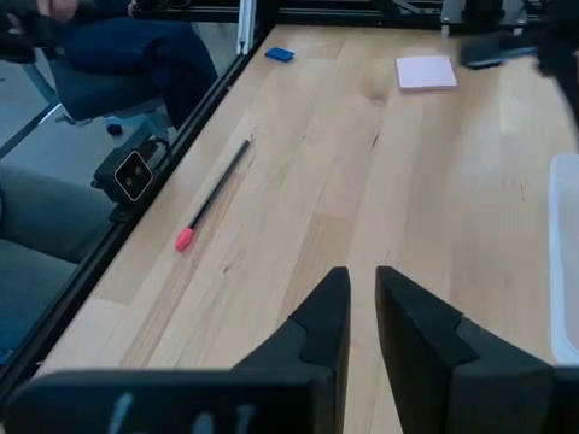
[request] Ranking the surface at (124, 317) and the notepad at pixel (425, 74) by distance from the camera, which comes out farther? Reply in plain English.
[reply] I think the notepad at pixel (425, 74).
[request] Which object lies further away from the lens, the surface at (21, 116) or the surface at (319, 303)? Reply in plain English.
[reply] The surface at (21, 116), I'd say.
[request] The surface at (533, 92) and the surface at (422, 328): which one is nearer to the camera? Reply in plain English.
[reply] The nearer one is the surface at (422, 328).
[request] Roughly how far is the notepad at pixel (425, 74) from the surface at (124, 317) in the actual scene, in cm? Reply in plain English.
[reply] Somewhere around 48.6 cm.
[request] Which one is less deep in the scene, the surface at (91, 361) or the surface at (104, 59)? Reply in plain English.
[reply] Pretty sure it's the surface at (91, 361).
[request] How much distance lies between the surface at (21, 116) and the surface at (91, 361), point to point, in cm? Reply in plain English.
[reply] Looks like 239.5 cm.
